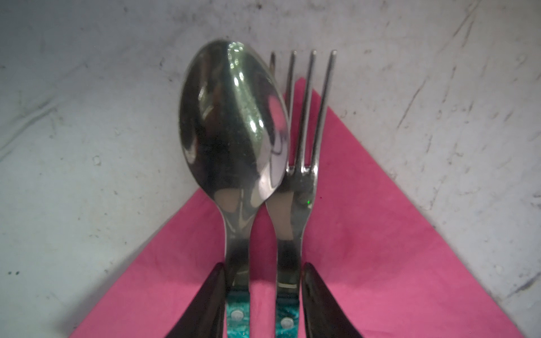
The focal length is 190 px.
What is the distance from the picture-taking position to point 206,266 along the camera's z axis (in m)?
0.10

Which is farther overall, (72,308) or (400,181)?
(72,308)

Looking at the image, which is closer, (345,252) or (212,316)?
(212,316)

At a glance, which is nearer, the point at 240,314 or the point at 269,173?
the point at 269,173

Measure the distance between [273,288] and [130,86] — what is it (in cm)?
11.3

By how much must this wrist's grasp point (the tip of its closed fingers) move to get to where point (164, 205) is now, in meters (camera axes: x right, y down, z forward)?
(-0.049, -0.033, 0.000)

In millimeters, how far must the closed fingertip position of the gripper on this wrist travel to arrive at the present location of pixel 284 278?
10

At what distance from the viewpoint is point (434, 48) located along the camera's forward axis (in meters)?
0.08

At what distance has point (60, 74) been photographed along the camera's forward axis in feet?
0.27

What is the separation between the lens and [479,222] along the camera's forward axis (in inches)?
3.70

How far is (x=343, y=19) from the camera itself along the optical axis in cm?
7.4

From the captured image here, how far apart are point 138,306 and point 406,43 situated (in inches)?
6.79

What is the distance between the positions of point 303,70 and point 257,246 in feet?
0.26

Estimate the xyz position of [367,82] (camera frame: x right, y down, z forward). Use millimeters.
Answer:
(43, -33, 80)

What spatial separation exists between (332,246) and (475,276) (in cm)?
8.1

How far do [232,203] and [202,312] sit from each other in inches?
1.41

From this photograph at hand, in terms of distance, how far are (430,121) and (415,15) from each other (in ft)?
0.13

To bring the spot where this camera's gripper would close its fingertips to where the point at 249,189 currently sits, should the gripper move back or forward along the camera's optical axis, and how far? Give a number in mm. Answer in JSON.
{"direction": "back", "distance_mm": 21}

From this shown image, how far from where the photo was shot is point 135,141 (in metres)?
0.09

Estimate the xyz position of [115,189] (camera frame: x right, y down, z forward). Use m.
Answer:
(-0.073, 0.010, 0.093)

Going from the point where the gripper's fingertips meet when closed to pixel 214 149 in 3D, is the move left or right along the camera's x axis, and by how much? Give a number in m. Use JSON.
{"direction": "left", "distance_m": 0.017}

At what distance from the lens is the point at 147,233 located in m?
0.10

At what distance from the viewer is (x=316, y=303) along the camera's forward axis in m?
0.07

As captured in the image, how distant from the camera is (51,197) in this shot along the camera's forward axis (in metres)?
0.10

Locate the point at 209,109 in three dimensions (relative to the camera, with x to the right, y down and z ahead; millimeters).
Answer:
(-18, -17, 61)
